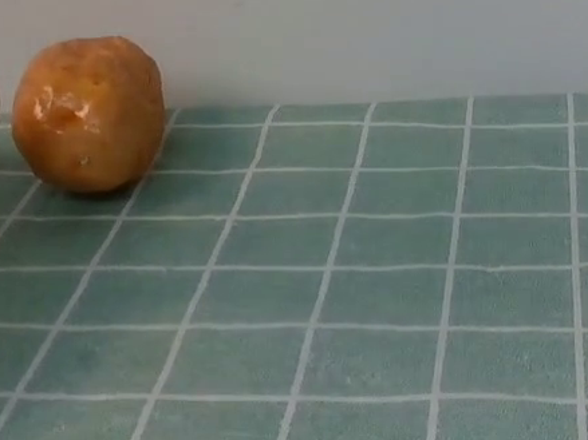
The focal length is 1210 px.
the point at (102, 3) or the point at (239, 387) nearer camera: point at (239, 387)
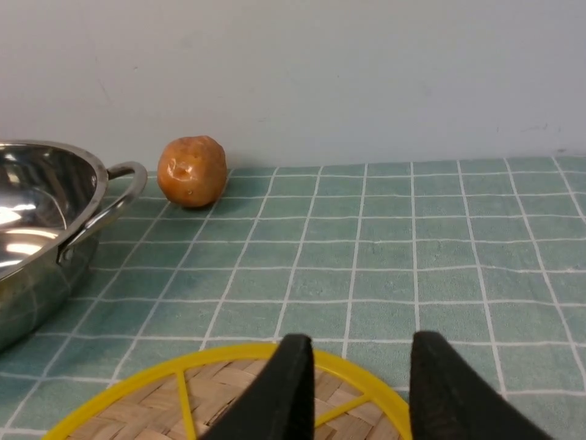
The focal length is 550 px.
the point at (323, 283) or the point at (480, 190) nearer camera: point at (323, 283)
